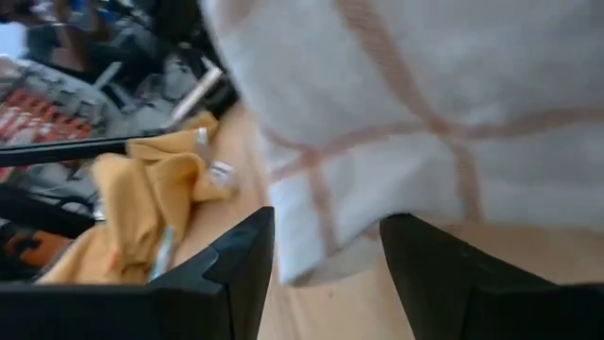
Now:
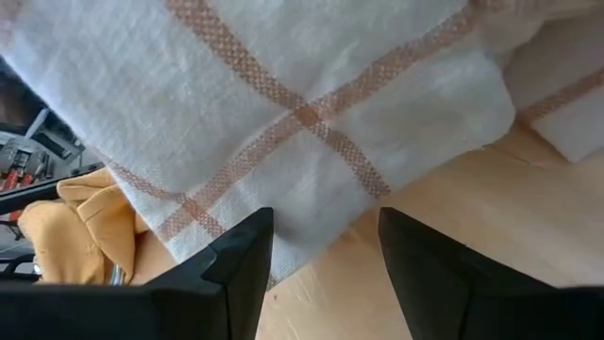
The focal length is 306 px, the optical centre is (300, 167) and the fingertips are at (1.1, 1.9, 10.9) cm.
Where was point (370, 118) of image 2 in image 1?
[499, 150]
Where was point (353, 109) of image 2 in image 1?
[487, 139]
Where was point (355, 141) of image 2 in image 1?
[475, 159]
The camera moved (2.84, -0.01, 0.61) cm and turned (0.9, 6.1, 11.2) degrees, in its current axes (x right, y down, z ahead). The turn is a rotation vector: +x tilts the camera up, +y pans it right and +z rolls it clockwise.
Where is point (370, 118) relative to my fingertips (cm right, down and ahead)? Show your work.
In image 1: (499, 150)
Lens distortion: small
Corrected for the turn = (499, 150) rotated by (-0.9, -6.1, -11.2) degrees = (449, 123)
Parallax in x = 449 − 370 = 79 px
Pixels from centre = 449 − 300 = 149 px
Depth = (focal length × move right − pixels from centre × move ahead) / parallax = (306 × 2.84 − 149 × 0.61) / 79 = (869.04 − 90.89) / 79 = 778.15 / 79 = 9.8 cm
Right of the camera = (x − centre x) × depth / focal length = (370 − 300) × 9.8 / 306 = 2.2 cm
Down from the camera = (y − centre y) × depth / focal length = (118 − 167) × 9.8 / 306 = -1.6 cm
From the fingertips = (right, down, depth) − fingertips = (2.2, -1.6, 9.8) − (1.1, 1.9, 10.9) = (1.1, -3.5, -1.1) cm
Would the fingertips close on that exact spot? no
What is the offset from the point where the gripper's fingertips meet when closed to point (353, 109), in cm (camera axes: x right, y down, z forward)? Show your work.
In image 1: (487, 139)
Lens distortion: small
Corrected for the turn = (487, 139) rotated by (-0.9, -6.1, -11.2) degrees = (437, 115)
Parallax in x = 437 − 353 = 84 px
Pixels from centre = 437 − 300 = 137 px
Depth = (focal length × move right − pixels from centre × move ahead) / parallax = (306 × 2.84 − 137 × 0.61) / 84 = (869.04 − 83.57) / 84 = 785.47 / 84 = 9.4 cm
Right of the camera = (x − centre x) × depth / focal length = (353 − 300) × 9.4 / 306 = 1.6 cm
Down from the camera = (y − centre y) × depth / focal length = (109 − 167) × 9.4 / 306 = -1.8 cm
From the fingertips = (right, down, depth) − fingertips = (1.6, -1.8, 9.4) − (1.1, 1.9, 10.9) = (0.5, -3.7, -1.5) cm
Would the fingertips close on that exact spot? no
